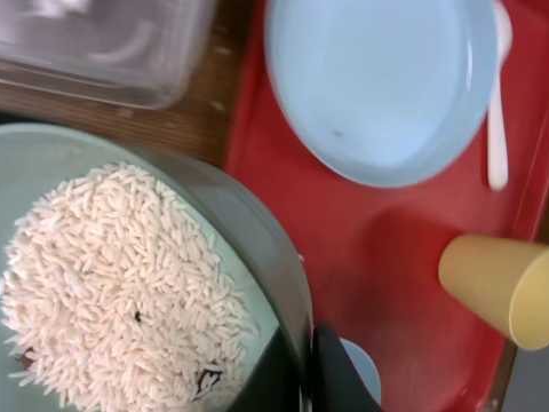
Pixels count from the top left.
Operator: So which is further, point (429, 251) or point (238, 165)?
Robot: point (429, 251)
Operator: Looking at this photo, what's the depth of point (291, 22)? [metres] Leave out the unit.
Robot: 0.237
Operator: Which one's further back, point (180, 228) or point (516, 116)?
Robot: point (516, 116)
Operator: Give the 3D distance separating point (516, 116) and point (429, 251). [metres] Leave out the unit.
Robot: 0.144
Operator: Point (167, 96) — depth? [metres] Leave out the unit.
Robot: 0.230
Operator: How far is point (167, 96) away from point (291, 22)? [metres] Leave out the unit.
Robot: 0.091
